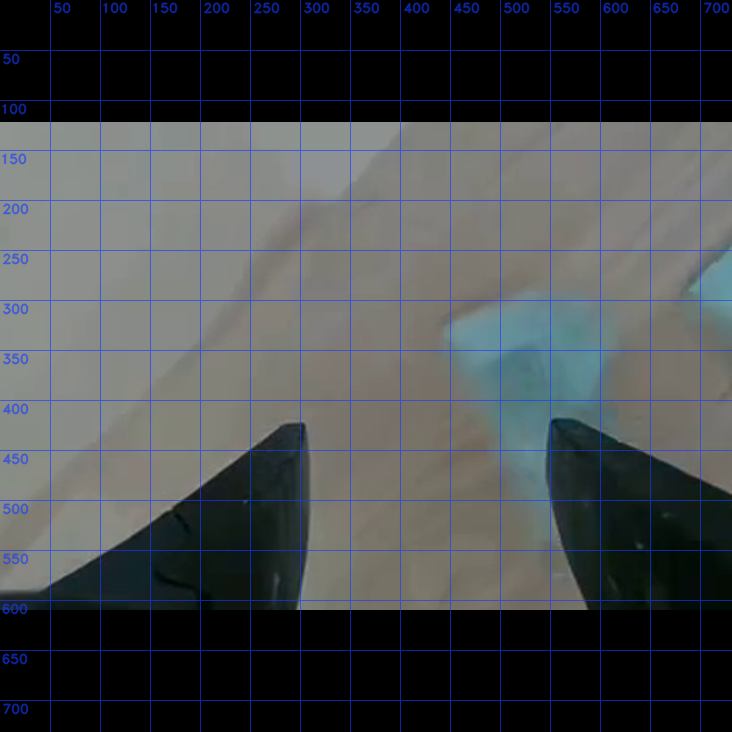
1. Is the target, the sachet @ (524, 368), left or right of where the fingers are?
right
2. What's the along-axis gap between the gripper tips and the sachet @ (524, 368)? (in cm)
around 4.3 cm
